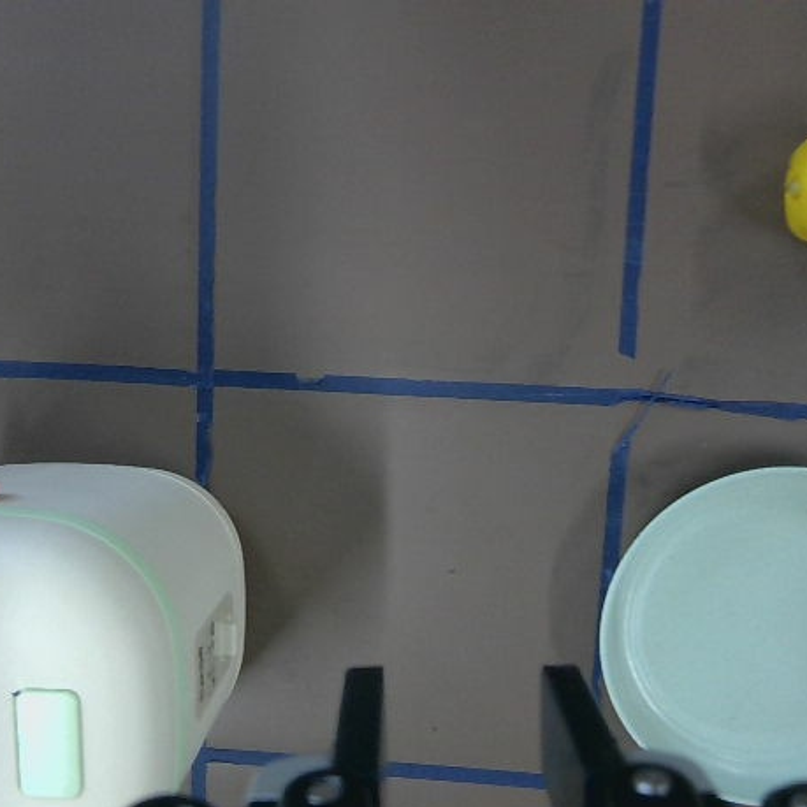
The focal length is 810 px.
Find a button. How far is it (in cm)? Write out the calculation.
Position in the image: (48, 712)
Opposite edges: (16, 743), (79, 743)
Apparent span = 79 - 16 = 63 px
Actual span ≈ 2.3 cm
Depth = focal length × actual span / apparent span = 810 × 2.3 / 63 = 29.6 cm
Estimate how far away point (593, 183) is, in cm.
41.4
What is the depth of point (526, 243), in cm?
42.1
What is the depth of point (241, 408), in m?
0.445
